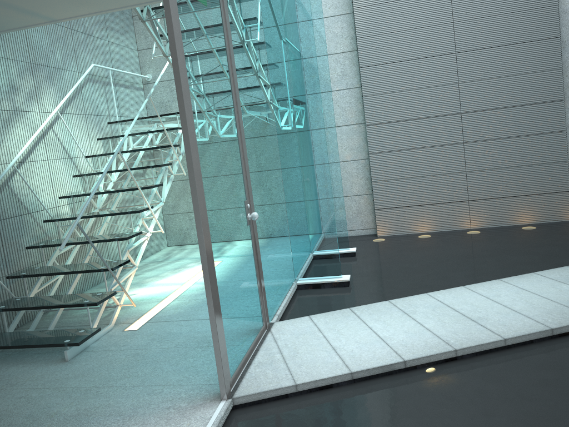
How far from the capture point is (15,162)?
12.0 ft

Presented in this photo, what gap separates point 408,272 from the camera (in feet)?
13.2

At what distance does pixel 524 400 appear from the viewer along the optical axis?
2.02m

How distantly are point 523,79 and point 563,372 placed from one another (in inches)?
143

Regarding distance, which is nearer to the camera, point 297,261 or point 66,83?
point 297,261

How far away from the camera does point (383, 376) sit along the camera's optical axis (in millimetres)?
2369

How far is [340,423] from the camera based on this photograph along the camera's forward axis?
2.02 metres

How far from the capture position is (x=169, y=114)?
480 centimetres

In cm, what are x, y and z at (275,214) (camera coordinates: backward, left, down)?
(-354, 6, 13)

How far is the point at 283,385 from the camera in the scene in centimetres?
228

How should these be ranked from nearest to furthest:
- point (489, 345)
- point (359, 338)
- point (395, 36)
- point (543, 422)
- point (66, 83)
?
point (543, 422) → point (489, 345) → point (359, 338) → point (66, 83) → point (395, 36)

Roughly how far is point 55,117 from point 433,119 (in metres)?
3.70

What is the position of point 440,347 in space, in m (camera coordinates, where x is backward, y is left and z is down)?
(-2.46, -0.78, 0.76)

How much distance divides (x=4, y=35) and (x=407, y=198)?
4.05 metres

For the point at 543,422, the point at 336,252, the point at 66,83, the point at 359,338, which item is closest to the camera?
the point at 543,422

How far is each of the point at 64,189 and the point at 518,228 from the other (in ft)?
14.5

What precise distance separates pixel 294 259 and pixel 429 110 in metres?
2.41

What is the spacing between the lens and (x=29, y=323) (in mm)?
3727

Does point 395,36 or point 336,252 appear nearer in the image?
point 336,252

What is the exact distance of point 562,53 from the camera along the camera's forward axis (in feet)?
16.7

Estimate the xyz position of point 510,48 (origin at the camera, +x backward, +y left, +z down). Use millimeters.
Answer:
(-5001, -2294, -1500)

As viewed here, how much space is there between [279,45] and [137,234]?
5.84ft

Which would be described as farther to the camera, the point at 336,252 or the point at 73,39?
the point at 73,39
